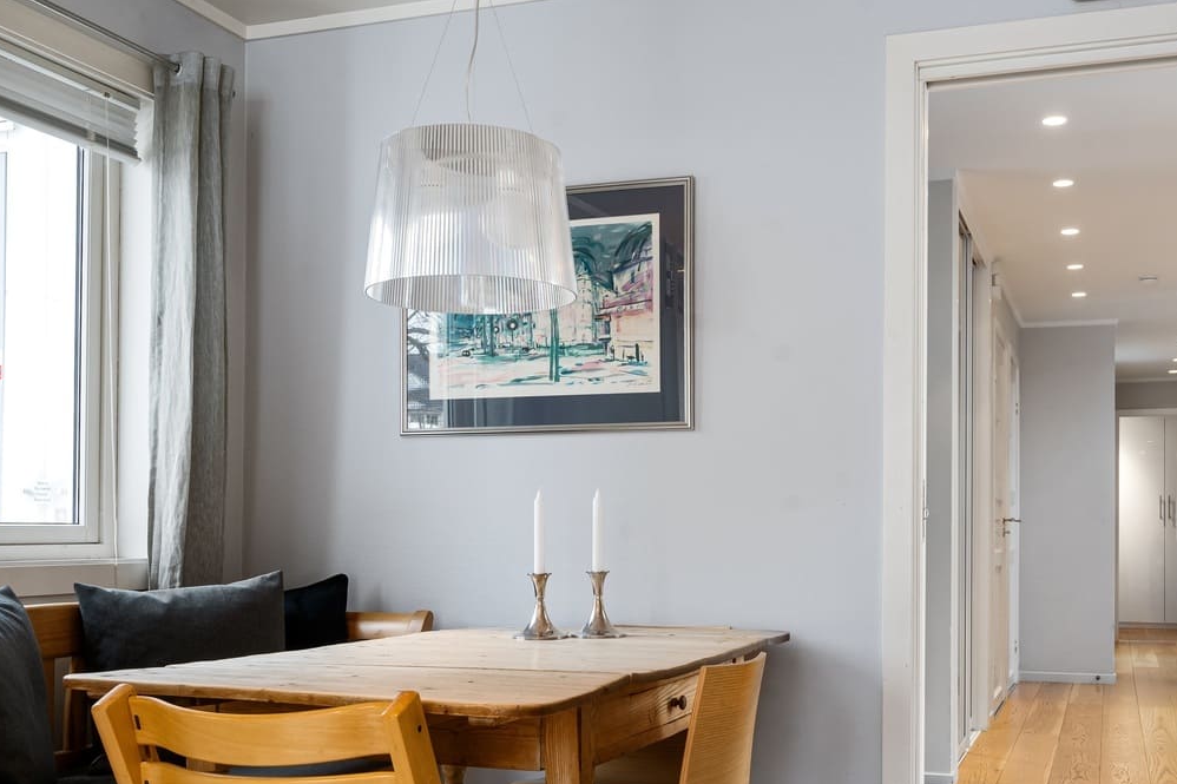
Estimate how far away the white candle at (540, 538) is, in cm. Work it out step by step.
Edge pixels: (539, 491), (539, 574)
True span ~ 17.3 cm
Apparent span = 574 - 491 = 83 px
Focal length ~ 1200 px
Distance from the camera = focal length * true span / apparent span = 1200 * 17.3 / 83 = 250.1 cm
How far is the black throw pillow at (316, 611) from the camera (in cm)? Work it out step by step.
Edge pixels: (316, 581), (316, 647)
True span ~ 17.1 cm
Apparent span = 647 - 581 = 66 px
Distance from the camera = focal length * true span / apparent span = 1200 * 17.1 / 66 = 310.9 cm
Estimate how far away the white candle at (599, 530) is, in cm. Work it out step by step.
Edge pixels: (598, 489), (598, 572)
True span ~ 17.6 cm
Apparent span = 572 - 489 = 83 px
Distance from the camera = focal length * true span / apparent span = 1200 * 17.6 / 83 = 254.5 cm
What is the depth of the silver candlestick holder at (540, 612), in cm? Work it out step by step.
Edge pixels: (540, 572), (540, 640)
True span ~ 15.2 cm
Apparent span = 640 - 572 = 68 px
Distance from the camera = focal length * true span / apparent span = 1200 * 15.2 / 68 = 268.2 cm
